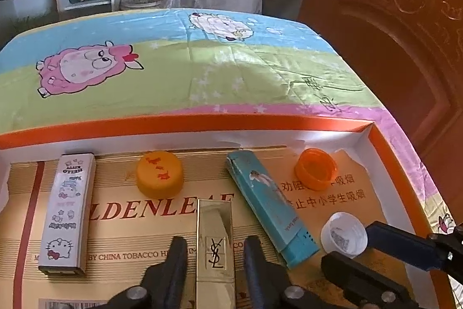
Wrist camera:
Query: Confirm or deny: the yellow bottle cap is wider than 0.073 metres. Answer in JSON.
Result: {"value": false}
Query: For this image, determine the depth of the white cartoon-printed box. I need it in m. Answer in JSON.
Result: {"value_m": 0.120}
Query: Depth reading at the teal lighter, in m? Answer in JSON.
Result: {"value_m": 0.141}
